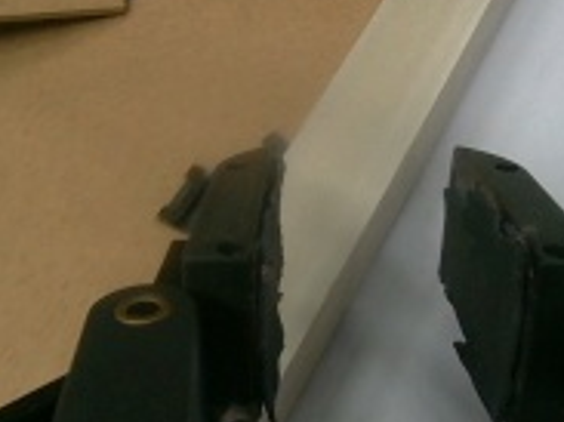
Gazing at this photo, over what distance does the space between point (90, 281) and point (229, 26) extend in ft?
0.25

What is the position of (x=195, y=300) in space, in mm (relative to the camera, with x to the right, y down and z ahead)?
(-9, 10, 75)

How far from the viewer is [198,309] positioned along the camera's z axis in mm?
75

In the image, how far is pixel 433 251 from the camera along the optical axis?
143 millimetres

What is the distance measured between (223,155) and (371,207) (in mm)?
33

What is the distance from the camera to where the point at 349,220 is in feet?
0.43

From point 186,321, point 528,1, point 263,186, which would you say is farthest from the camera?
point 528,1

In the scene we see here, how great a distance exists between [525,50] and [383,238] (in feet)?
0.21

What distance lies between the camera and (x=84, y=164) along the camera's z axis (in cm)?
14.8

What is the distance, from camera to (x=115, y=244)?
13.1 cm

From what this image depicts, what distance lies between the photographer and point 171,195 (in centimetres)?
13.7

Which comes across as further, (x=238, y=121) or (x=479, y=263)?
(x=238, y=121)

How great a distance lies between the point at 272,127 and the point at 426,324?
52 mm

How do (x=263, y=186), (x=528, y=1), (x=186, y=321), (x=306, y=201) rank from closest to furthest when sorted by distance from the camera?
1. (x=186, y=321)
2. (x=263, y=186)
3. (x=306, y=201)
4. (x=528, y=1)

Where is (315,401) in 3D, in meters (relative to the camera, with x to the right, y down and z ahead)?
(0.007, 0.037, 0.133)

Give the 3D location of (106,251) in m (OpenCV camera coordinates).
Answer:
(-0.033, 0.008, 0.130)

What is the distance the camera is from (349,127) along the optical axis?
0.14 meters

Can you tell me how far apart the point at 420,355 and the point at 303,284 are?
2.8 centimetres

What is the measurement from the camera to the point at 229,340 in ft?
0.25

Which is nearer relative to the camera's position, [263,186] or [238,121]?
[263,186]

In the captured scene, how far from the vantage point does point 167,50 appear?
0.17 m

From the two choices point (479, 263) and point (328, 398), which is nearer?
point (479, 263)

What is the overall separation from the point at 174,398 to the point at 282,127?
8.9 centimetres
